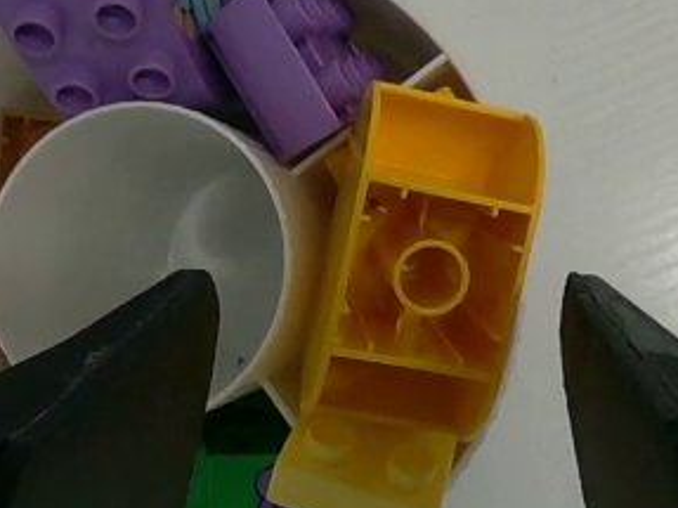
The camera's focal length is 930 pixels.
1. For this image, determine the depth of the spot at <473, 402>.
0.175 meters.
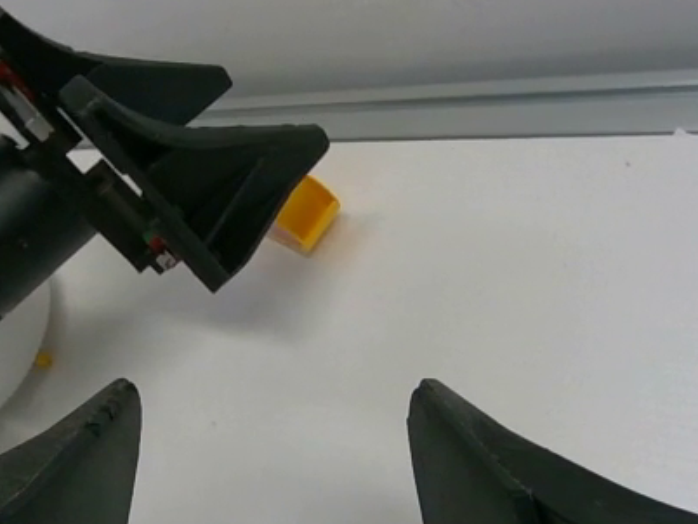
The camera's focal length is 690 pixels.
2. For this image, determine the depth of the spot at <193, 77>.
0.355 meters.
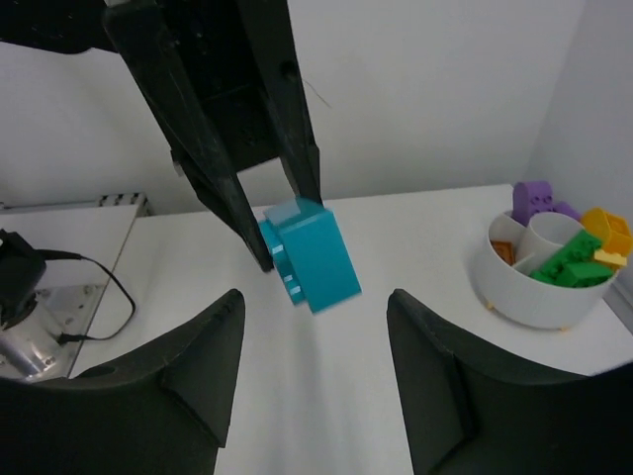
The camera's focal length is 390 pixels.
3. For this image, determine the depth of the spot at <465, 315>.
0.506 meters.
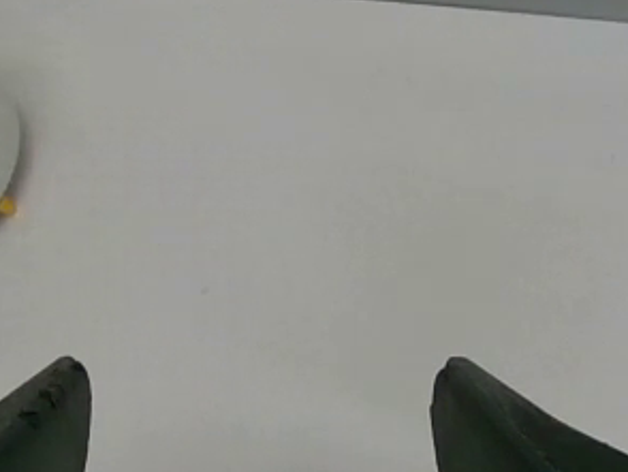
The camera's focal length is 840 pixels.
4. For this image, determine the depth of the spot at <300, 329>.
0.380 meters.
